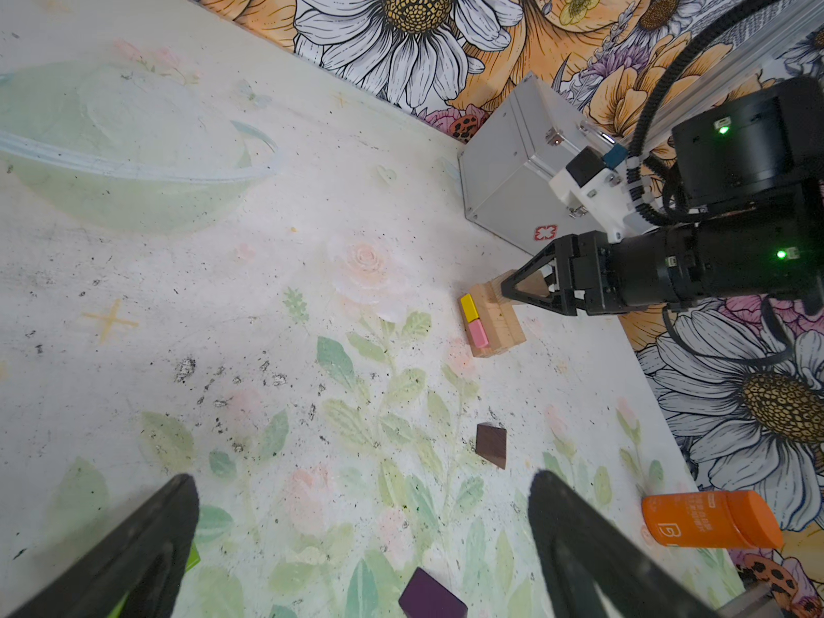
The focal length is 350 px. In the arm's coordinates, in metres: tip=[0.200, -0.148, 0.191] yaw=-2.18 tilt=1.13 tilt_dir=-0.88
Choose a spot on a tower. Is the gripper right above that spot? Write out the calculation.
Tower: at (495, 328)
Where the gripper would land: (224, 527)
Gap right in the image ≈ 0.244 m
Gap up in the image ≈ 0.176 m
Image right, in the arm's axes = (cos(yaw), sin(yaw)) = (cos(-2.18), sin(-2.18)) = (-0.572, -0.820)
Image up, in the arm's axes = (-sin(yaw), cos(yaw)) = (0.820, -0.572)
Move = gap right × image right + gap up × image up = 0.244 × (-0.572, -0.820) + 0.176 × (0.820, -0.572) = (0.005, -0.301) m
New position = tip + move = (0.200, -0.148) + (0.005, -0.301) = (0.205, -0.449) m
Length of the move = √(0.005² + (-0.301)²) = 0.301 m
Lined up (within 0.02 m)? 0.301 ≥ 0.02, so no
